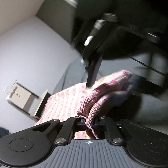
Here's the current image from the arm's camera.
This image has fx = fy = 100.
The camera is separated from the point at (31, 57) by 173 cm.
In the real scene, the point at (36, 52) and the point at (35, 103) are separated by 107 cm, point to point.
The z-distance from the camera to the point at (43, 104) is 119 cm.
Comparing how far the point at (75, 143) and the point at (25, 85) are from the camera, the farther is the point at (25, 85).
Measured from the camera, the point at (36, 52) sits behind the point at (114, 66) by 150 cm.
